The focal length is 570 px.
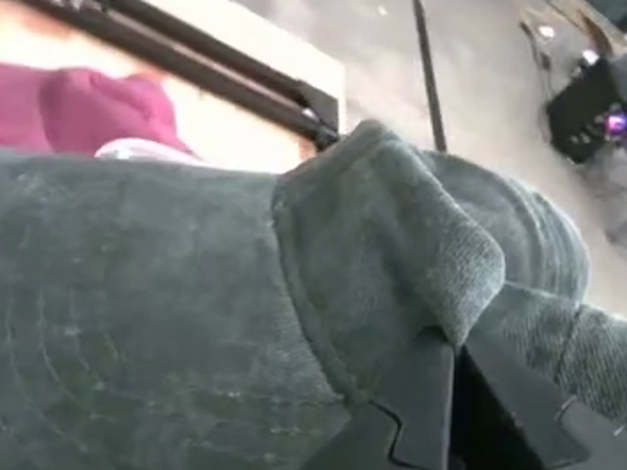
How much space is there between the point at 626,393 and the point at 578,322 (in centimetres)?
1.6

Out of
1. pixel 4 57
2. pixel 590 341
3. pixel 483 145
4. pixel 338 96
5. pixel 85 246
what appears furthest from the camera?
pixel 483 145

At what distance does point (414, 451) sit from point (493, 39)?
398.0 cm

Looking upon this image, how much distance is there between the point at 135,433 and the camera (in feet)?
0.36

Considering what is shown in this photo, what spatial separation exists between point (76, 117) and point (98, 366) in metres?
0.41

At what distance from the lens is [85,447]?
0.11m

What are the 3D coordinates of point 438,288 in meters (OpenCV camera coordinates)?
(0.023, 0.010, 0.102)

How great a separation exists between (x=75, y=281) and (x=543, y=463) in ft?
0.32

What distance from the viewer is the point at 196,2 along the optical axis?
28.82 inches

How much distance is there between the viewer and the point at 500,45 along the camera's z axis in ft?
12.11

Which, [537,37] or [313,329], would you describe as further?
[537,37]

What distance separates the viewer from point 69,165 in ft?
0.46

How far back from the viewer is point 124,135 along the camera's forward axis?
488 millimetres

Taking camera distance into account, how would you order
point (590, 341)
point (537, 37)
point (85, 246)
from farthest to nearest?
point (537, 37) → point (85, 246) → point (590, 341)

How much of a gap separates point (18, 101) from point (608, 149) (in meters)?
3.55

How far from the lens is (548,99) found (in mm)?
3662

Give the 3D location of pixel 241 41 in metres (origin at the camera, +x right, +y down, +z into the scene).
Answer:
(-0.084, -0.236, 0.739)

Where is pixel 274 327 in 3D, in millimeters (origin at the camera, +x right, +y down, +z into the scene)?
(-7, 18, 114)

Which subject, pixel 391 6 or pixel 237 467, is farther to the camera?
pixel 391 6

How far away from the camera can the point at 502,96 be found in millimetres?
3287

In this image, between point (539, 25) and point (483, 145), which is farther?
point (539, 25)

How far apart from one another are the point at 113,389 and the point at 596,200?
362.7cm

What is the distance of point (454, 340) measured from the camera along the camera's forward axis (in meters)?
0.10
